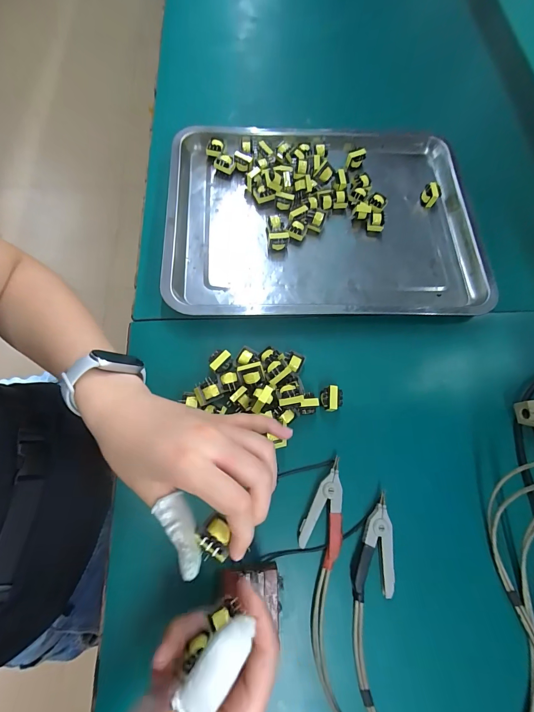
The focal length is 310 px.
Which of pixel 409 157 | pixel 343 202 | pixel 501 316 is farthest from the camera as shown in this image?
pixel 409 157

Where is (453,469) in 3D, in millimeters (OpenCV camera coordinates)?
(201, 122, 338)

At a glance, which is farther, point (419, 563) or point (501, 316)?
point (501, 316)

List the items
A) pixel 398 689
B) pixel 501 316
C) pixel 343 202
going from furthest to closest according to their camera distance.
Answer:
pixel 343 202, pixel 501 316, pixel 398 689

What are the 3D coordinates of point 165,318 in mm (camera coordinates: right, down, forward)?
(-117, -43, 361)

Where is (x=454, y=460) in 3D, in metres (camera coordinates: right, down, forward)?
(0.203, 0.113, 0.339)

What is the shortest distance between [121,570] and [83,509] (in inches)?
4.31

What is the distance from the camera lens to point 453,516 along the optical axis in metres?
0.328

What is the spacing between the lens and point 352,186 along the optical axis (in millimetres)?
416

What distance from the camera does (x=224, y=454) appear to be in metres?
0.210

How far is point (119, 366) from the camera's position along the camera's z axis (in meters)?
0.258

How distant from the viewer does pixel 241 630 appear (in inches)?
7.58

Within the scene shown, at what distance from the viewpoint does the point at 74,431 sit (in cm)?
37.8

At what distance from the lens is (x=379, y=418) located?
358 millimetres

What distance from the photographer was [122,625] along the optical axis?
284 mm

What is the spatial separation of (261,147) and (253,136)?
0.023 meters

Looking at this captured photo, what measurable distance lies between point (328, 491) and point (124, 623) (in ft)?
0.723

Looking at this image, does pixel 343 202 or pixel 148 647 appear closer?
pixel 148 647

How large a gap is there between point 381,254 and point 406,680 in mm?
428

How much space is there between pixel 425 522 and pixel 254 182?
45.0 centimetres

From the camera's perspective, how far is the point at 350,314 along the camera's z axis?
34.7 cm

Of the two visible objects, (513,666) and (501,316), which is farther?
(501,316)

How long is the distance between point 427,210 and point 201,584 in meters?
0.523
